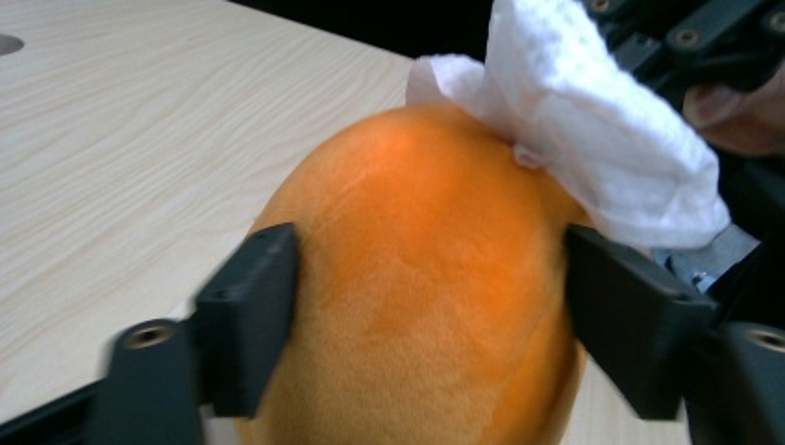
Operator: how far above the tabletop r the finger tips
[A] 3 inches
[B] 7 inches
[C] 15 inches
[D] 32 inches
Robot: [A] 3 inches
